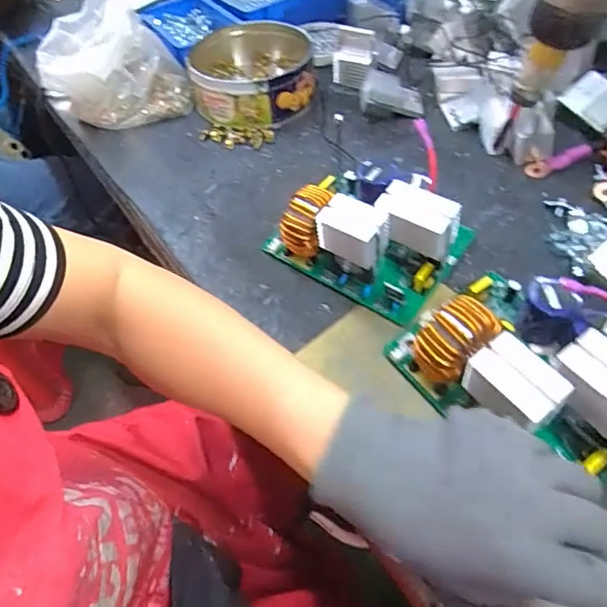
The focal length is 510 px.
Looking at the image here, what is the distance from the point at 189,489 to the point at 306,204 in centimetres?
30.0

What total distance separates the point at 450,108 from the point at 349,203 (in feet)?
0.85

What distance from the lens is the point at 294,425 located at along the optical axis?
0.939 feet

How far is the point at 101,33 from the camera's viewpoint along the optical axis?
1.777 feet

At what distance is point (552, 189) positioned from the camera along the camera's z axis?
48.7 cm

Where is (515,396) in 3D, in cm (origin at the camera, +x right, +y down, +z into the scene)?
(11.7, 4.9, 29.1)

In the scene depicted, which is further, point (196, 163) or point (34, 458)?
point (196, 163)

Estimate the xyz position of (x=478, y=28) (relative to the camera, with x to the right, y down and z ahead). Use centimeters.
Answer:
(19.9, -31.4, 55.4)

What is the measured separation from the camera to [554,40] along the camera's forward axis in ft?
0.90

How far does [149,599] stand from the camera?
39.0 cm

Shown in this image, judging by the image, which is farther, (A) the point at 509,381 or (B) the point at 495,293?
(B) the point at 495,293

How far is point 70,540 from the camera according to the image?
246 millimetres

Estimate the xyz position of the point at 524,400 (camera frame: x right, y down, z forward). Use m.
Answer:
(0.121, 0.051, 0.289)

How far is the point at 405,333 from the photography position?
400 mm

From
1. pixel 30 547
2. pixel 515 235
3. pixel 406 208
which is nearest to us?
pixel 30 547

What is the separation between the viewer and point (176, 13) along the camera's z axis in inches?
27.90

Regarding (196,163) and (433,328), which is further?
(196,163)

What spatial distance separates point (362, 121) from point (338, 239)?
9.55 inches

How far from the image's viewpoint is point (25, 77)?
2.719 feet

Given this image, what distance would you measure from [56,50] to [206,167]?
27.4 cm

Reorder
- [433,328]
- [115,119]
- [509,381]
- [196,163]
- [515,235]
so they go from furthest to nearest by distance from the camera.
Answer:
[115,119] > [196,163] > [515,235] > [433,328] > [509,381]

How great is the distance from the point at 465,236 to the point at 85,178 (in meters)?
0.68

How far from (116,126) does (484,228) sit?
450mm
